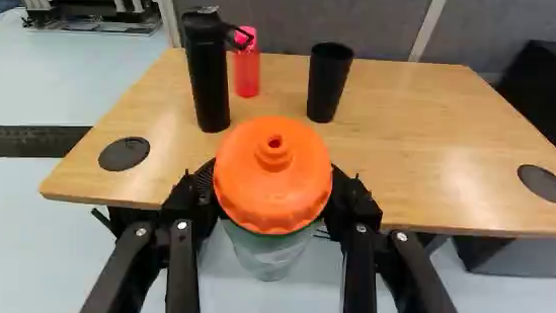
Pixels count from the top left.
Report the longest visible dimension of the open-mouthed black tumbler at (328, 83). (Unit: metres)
0.178 metres
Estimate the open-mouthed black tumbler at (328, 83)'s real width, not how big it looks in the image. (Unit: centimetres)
7.7 centimetres
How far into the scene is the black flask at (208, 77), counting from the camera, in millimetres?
454 millimetres
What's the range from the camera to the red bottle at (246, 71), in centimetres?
61.1 centimetres
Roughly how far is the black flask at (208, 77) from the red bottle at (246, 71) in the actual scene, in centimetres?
17.3 centimetres
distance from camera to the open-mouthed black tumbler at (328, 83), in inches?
19.8 inches
